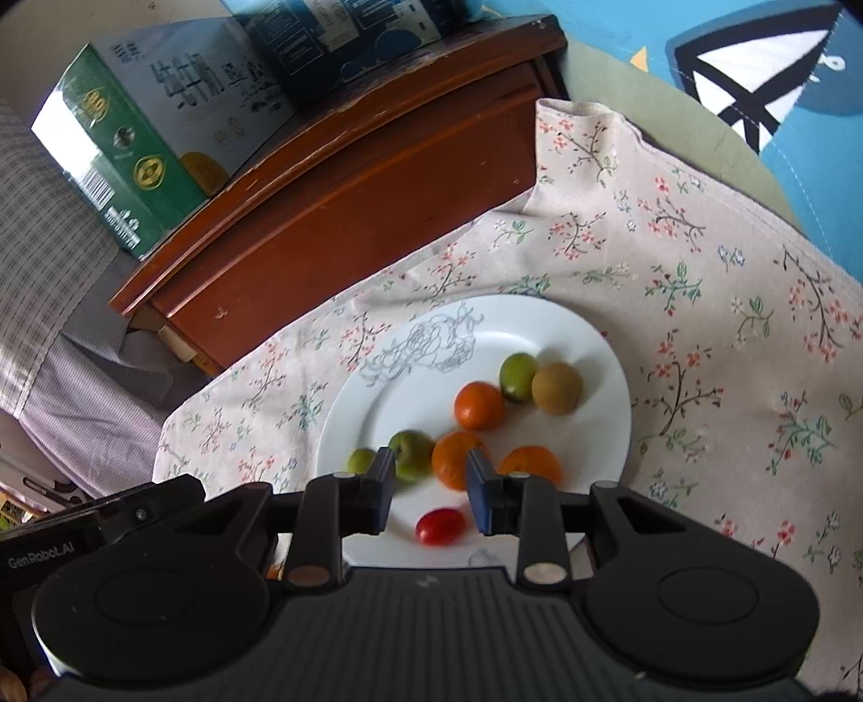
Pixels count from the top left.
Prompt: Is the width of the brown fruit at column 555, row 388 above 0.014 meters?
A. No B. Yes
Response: B. Yes

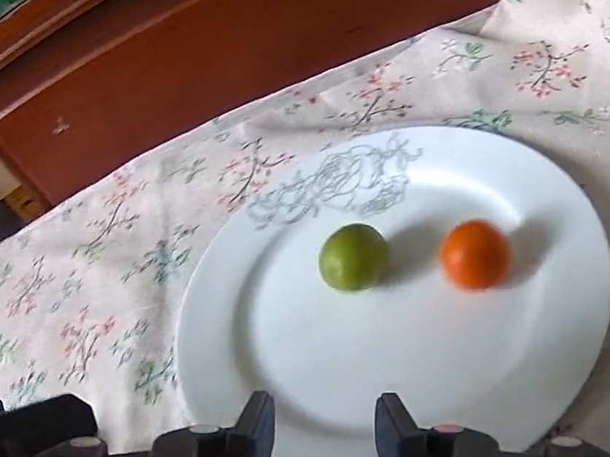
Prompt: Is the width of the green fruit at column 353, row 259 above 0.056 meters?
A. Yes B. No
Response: B. No

